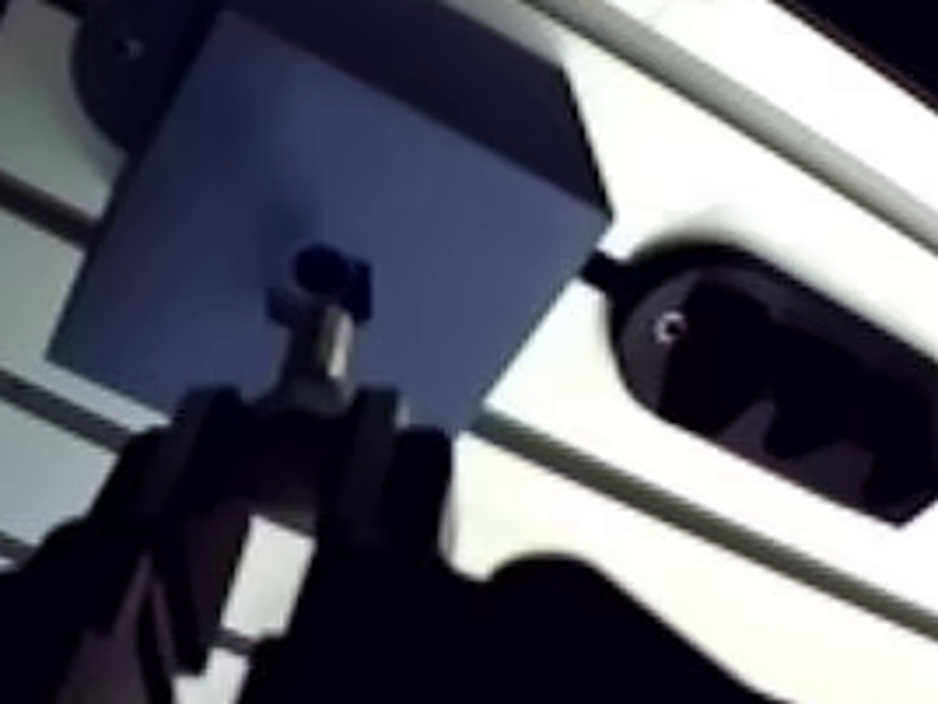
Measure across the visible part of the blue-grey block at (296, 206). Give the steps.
Actual size: about 7.3 cm
Edge pixels: (154, 132), (530, 329)
Apparent size = sqrt((530 - 154)^2 + (329 - 132)^2) = 424 px
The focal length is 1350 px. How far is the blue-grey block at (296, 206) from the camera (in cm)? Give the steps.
Depth = focal length * actual size / apparent size = 1350 * 7.3 / 424 = 23.2 cm
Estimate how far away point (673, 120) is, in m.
0.295
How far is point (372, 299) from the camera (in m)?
0.231
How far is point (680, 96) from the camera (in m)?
0.293
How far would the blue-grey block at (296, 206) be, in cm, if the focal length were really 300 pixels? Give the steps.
Depth = focal length * actual size / apparent size = 300 * 7.3 / 424 = 5.2 cm
